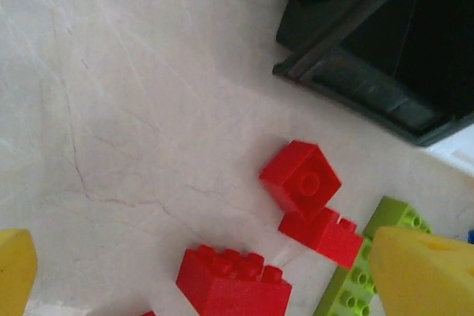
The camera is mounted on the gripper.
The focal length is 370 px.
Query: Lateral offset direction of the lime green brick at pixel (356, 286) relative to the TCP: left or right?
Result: That's right.
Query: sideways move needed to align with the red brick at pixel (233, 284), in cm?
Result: Should be 1.5 cm to the right.
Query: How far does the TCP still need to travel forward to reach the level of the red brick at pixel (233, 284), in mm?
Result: 49 mm ahead.
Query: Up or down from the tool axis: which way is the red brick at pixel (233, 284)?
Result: Move the gripper down.
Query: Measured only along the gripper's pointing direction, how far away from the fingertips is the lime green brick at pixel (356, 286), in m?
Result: The lime green brick at pixel (356, 286): 0.093 m.
